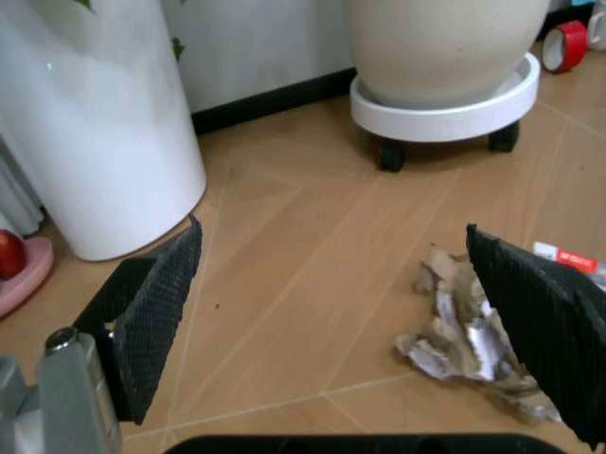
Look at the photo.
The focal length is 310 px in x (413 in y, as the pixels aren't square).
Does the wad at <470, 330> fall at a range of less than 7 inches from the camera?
No
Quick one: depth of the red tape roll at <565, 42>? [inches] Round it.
~31 inches
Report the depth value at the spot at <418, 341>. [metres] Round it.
~0.37 metres
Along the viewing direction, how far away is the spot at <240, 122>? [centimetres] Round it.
~106 centimetres
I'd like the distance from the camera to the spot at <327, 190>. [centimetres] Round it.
~67 centimetres
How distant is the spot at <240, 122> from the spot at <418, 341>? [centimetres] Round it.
~87 centimetres
